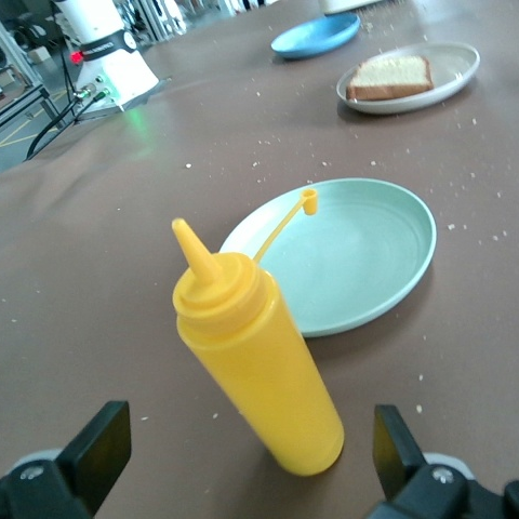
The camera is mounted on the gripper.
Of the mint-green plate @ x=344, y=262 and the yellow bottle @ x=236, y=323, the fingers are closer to the yellow bottle.
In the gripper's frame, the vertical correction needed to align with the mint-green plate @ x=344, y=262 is 34 mm up.
